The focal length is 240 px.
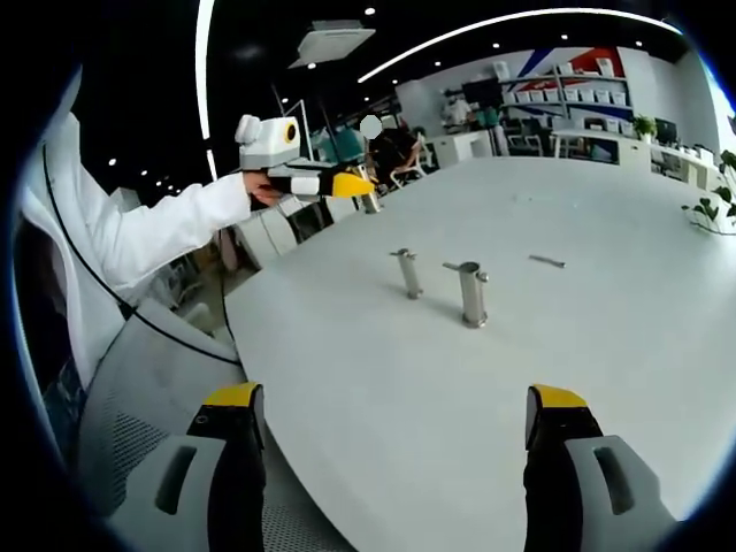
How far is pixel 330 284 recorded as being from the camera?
389 mm

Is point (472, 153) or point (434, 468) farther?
point (472, 153)

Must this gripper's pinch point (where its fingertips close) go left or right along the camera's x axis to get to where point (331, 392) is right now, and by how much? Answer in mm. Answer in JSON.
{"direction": "left", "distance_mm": 52}

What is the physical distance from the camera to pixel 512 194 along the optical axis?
1.595 ft

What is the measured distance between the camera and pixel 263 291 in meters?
0.455

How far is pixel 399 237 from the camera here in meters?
0.457

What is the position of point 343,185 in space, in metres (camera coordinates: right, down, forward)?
(-0.044, -0.108, 0.259)

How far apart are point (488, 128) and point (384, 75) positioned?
2614 millimetres

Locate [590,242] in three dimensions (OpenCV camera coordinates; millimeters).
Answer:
(306, -58, 259)

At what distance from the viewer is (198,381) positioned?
21.2 centimetres

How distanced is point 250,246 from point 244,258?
1625 mm

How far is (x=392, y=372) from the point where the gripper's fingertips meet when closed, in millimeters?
90

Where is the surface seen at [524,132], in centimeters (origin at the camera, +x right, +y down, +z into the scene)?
(267.3, -279.9, 338.2)

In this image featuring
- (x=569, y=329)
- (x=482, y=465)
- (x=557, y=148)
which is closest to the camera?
(x=482, y=465)

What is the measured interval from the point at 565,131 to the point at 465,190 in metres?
3.075

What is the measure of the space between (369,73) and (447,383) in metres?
5.555

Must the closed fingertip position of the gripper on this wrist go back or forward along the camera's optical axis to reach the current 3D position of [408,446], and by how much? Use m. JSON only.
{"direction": "forward", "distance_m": 0.023}

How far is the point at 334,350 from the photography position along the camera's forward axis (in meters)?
0.260

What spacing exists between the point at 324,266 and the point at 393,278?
0.564 feet

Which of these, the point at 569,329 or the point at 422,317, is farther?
the point at 422,317

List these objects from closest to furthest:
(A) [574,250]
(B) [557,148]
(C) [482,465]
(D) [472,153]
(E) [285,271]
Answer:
1. (C) [482,465]
2. (A) [574,250]
3. (E) [285,271]
4. (B) [557,148]
5. (D) [472,153]

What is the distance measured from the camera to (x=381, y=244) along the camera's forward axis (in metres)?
0.460

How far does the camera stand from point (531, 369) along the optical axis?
0.164 m

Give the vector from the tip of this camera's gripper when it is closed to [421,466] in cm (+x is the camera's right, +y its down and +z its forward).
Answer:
(2.3, 6.6, 0.7)

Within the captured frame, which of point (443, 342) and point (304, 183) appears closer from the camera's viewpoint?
point (443, 342)

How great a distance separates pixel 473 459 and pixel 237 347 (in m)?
0.345

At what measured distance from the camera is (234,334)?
354mm
